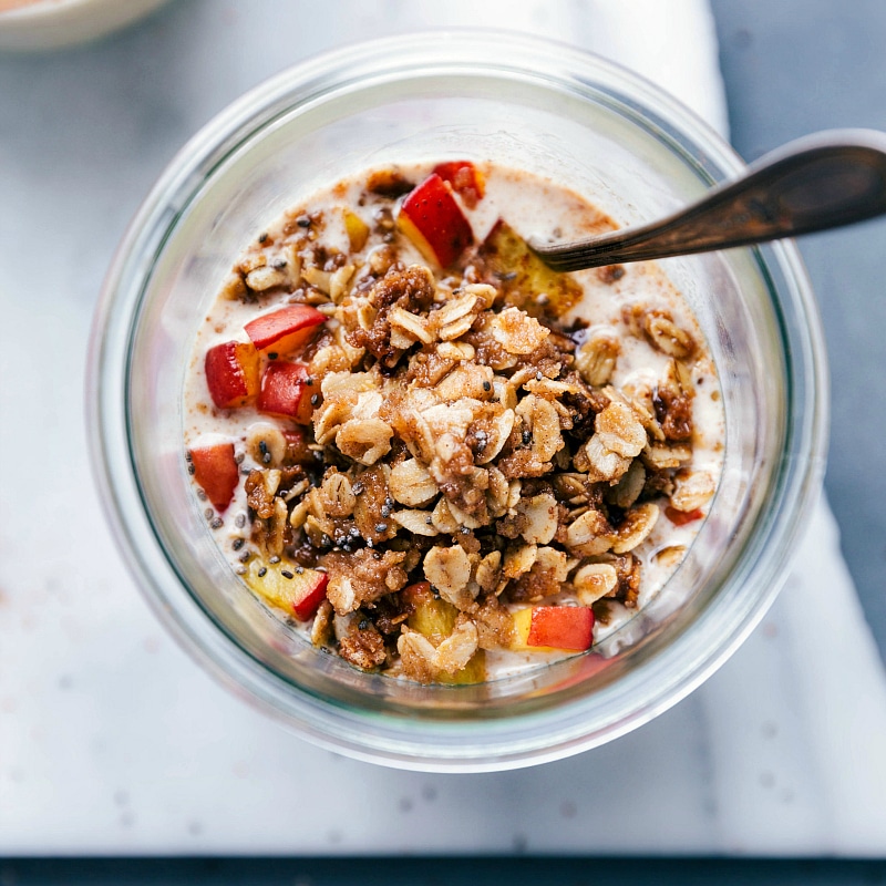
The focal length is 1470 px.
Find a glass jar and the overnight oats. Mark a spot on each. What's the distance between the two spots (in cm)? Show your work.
Glass jar: at (511, 131), depth: about 23.9 cm
Overnight oats: at (450, 423), depth: about 21.4 cm
Offset across the image: about 4.9 cm
Depth offset = 23.9 - 21.4 = 2.5 cm
Total distance = sqrt(offset across the image^2 + depth offset^2) = sqrt(4.9^2 + 2.5^2) = 5.5 cm
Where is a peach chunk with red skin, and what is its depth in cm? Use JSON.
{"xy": [435, 222], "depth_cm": 23.5}
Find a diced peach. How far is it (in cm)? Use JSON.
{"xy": [527, 275], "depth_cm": 23.7}
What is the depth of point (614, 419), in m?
0.223
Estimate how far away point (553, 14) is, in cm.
26.0
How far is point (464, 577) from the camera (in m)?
0.219
